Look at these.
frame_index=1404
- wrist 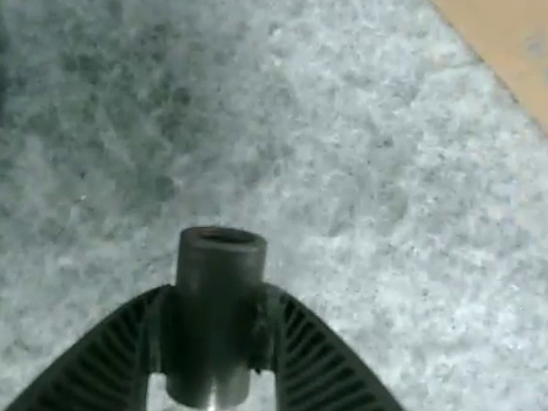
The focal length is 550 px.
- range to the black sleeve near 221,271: 11 centimeters
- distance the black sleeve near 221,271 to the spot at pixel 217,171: 6 centimeters
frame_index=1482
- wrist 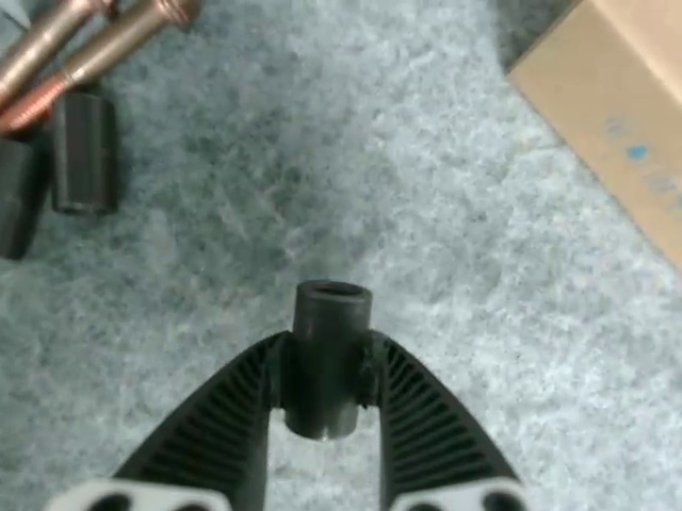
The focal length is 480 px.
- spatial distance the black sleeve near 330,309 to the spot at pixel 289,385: 2 centimeters
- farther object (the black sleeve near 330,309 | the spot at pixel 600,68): The spot at pixel 600,68
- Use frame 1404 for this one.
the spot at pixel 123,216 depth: 17 centimeters
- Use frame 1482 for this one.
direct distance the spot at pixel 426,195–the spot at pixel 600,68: 6 centimeters
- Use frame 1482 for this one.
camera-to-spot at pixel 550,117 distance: 17 centimeters
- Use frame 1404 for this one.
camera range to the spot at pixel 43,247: 16 centimeters
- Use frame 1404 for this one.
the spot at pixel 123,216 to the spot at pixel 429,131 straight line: 10 centimeters
